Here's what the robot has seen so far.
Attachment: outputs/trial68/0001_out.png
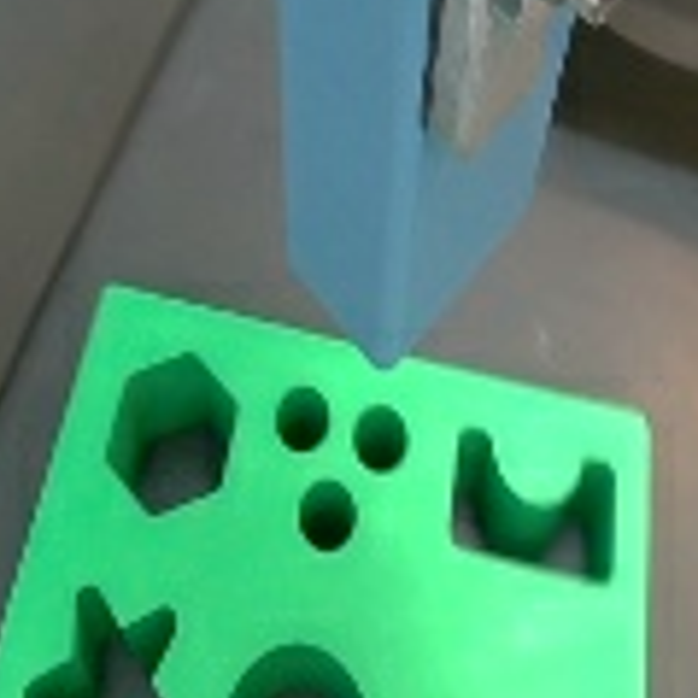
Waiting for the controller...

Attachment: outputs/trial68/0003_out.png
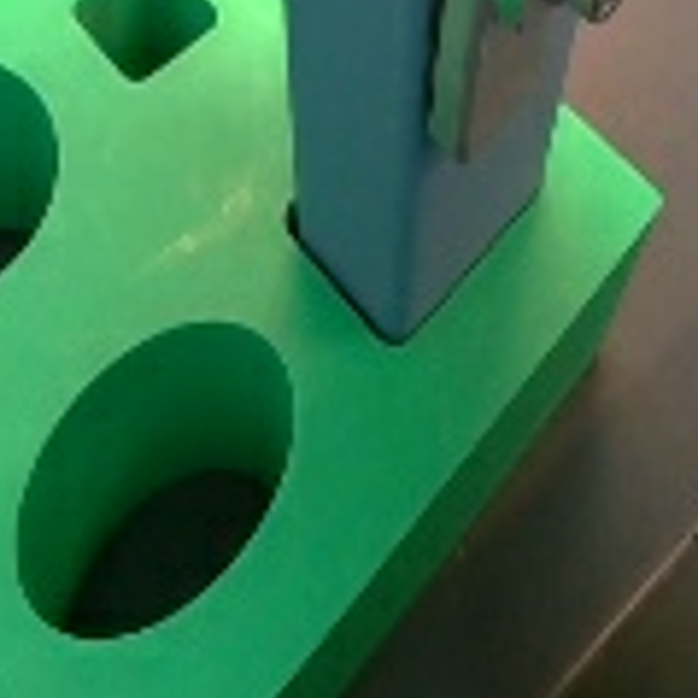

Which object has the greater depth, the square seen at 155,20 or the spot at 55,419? The square seen at 155,20
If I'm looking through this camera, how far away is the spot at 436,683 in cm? 21 centimeters
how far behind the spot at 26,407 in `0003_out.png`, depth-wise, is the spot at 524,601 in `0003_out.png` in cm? 5 centimeters
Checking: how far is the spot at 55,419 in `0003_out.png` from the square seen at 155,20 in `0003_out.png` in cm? 10 centimeters
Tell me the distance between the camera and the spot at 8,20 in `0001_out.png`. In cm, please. 43 centimeters
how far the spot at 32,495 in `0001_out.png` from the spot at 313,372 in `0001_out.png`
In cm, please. 14 centimeters
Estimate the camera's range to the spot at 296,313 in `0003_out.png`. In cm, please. 18 centimeters
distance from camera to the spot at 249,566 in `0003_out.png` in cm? 16 centimeters
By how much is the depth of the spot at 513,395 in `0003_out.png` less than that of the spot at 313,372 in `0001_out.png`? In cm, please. 20 centimeters
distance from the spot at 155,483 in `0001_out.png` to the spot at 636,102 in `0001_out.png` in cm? 27 centimeters
